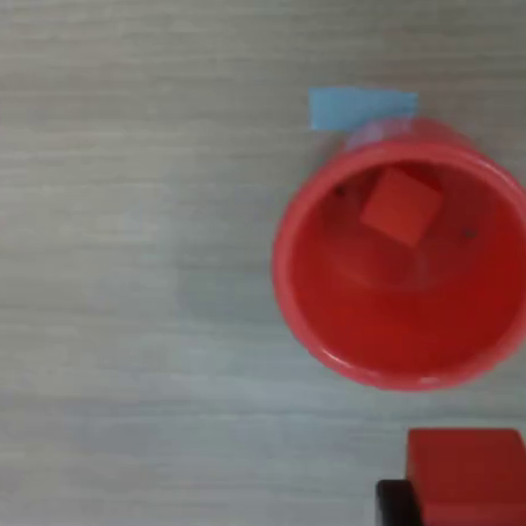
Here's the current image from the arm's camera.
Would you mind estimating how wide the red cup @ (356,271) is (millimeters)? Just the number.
95
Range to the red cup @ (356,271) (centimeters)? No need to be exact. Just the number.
32
